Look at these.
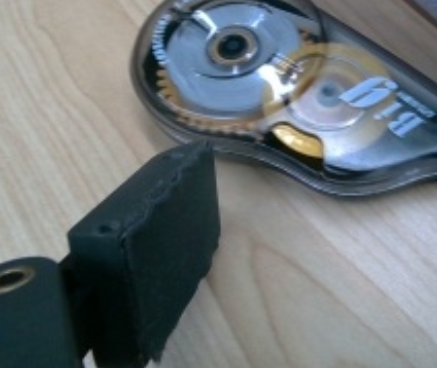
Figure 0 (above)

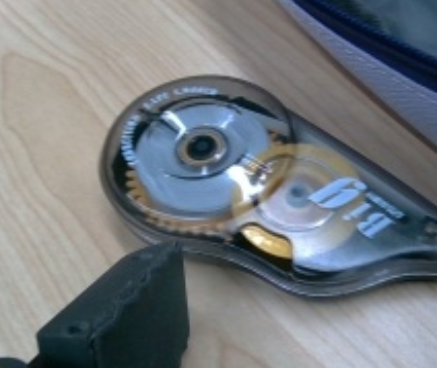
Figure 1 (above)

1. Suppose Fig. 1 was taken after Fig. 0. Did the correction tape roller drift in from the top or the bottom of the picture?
The top
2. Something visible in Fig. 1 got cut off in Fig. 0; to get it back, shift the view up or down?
Up
